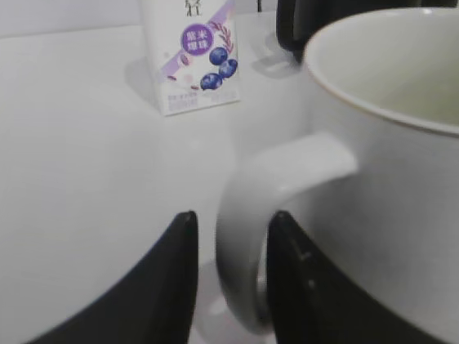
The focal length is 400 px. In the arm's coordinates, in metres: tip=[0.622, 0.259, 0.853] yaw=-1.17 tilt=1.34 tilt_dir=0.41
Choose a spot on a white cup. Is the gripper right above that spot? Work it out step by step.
White cup: pixel (403, 157)
Going straight down, the gripper lands at: (234, 311)
Gap right in the picture ≈ 0.038 m
Gap up in the picture ≈ -0.014 m, ignoring height (the point only appears above the landing spot because of the viewpoint)
Picture right, in the arm's axes = (cos(yaw), sin(yaw)) = (cos(-1.17), sin(-1.17)) = (0.390, -0.921)
Picture up, in the arm's axes = (-sin(yaw), cos(yaw)) = (0.921, 0.390)
Move = gap right × picture right + gap up × picture up = 0.038 × (0.390, -0.921) + (-0.014) × (0.921, 0.390) = (0.002, -0.040) m
Goal = tip + move = (0.622, 0.259) + (0.002, -0.040) = (0.624, 0.219) m
Distance to move = √(0.002² + (-0.040)²) = 0.040 m
Lined up (within 0.02 m)? 0.040 ≥ 0.02, so no
